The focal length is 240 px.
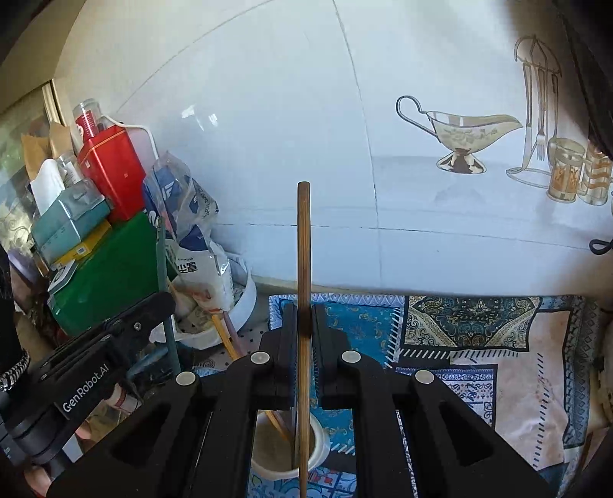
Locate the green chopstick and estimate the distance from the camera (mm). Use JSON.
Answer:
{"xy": [163, 276], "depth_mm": 152}

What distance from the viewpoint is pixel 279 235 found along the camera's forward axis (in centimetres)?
35.9

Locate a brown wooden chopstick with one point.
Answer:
(304,245)

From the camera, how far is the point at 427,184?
0.216m

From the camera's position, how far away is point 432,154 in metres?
0.193

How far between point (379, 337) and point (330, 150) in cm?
28.5

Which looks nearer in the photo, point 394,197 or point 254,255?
point 394,197

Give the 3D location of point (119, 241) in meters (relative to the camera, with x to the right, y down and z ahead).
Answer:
(-0.331, -0.021, 0.341)

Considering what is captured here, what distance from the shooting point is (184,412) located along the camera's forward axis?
0.168 feet

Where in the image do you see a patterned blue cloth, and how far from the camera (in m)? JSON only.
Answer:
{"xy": [479, 326], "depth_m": 0.288}

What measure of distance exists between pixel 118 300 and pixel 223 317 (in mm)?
293

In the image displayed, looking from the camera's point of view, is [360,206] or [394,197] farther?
[360,206]

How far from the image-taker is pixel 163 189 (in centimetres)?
24.0

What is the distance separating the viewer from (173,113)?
10.53 inches

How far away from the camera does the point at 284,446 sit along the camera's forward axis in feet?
0.705

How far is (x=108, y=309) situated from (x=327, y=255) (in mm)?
406

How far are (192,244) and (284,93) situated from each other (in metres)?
0.202

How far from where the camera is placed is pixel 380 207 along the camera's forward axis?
0.852 feet

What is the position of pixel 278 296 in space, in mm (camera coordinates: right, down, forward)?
(-37, 74, 398)

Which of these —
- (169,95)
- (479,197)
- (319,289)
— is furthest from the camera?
(319,289)
